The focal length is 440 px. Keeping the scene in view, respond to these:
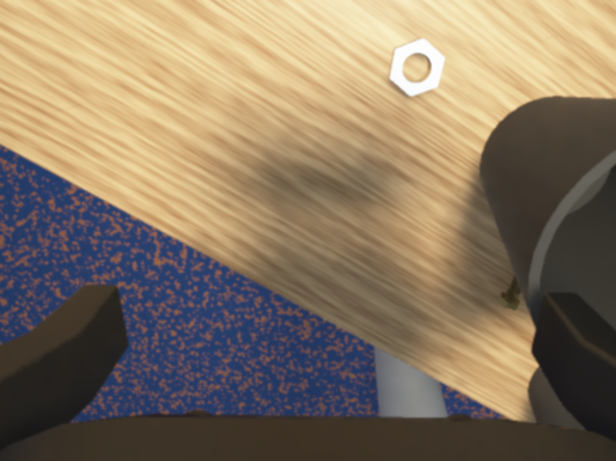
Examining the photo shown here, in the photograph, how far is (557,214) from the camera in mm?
104

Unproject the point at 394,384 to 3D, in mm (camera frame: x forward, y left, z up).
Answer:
(608, -119, -206)

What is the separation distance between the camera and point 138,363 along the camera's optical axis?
109.4cm

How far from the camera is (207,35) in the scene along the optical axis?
17.7 centimetres

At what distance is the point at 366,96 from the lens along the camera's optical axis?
182 mm

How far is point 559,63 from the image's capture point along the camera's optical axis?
0.555 ft

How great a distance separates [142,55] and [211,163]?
0.175ft

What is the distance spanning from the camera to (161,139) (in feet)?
0.65

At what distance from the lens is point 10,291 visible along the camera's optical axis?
1.03 metres

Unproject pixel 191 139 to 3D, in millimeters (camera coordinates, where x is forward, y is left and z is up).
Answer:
(198, 52, 41)

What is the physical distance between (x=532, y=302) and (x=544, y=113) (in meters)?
0.07

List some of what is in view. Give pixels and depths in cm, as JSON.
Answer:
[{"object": "bolt", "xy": [511, 295], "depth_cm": 21.4}, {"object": "nut", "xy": [426, 78], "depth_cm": 16.9}]

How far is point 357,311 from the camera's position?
233mm
